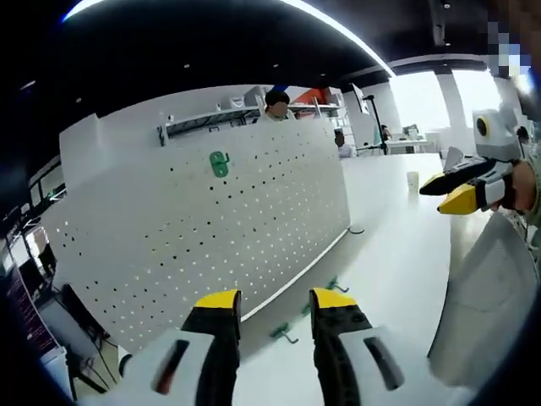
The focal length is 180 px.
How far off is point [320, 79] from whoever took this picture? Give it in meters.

It's roughly 3.581 m from the lens.

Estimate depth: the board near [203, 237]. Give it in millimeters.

Roughly 272 mm from the viewpoint.

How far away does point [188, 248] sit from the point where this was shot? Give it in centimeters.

25.6 cm, roughly.

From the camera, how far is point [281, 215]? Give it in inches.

Around 14.6 in.

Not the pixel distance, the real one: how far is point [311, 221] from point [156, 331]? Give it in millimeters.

Best guess: 423 mm.

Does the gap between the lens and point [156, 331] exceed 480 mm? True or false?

false

